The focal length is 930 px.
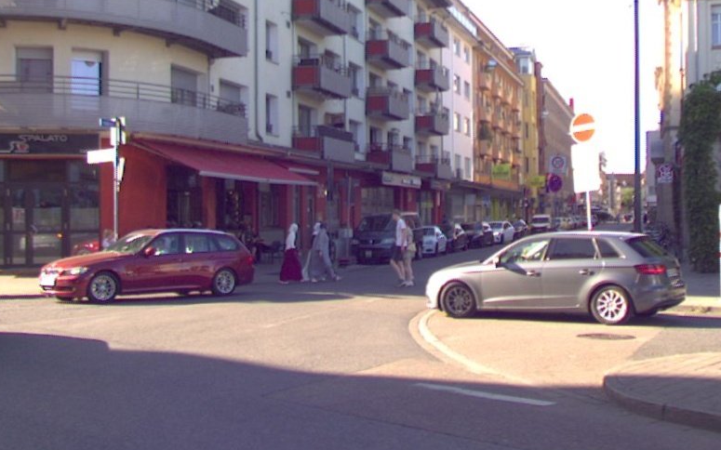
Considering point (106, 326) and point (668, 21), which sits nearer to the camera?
point (106, 326)

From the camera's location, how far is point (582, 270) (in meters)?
14.1

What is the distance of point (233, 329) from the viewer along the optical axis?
1270 cm

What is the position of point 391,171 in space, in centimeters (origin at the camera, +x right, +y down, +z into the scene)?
(159, -269, 4757)

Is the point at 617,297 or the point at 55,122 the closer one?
the point at 617,297

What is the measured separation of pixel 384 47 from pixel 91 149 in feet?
80.5

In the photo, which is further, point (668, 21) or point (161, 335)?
point (668, 21)

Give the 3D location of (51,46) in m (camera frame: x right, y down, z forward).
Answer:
(-8.53, -4.82, 25.70)

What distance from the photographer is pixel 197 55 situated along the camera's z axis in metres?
29.8

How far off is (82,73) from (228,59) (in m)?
6.76

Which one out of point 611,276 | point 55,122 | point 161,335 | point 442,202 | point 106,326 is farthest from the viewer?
point 442,202

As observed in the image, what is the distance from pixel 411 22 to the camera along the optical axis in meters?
56.4

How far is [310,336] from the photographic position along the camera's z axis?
1210 centimetres

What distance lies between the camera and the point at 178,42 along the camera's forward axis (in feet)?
91.6

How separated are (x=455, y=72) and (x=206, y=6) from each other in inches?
1714

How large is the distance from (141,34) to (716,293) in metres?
17.3

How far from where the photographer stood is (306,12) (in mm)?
37573

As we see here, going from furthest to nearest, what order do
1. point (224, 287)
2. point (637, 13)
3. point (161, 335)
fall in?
point (637, 13) → point (224, 287) → point (161, 335)

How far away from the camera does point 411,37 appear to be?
5638 cm

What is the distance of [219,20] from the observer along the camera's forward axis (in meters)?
28.4

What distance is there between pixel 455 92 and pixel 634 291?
188 feet

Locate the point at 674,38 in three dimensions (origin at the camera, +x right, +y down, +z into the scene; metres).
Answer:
(23.46, -13.51, 68.44)

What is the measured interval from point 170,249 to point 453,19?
49897 millimetres
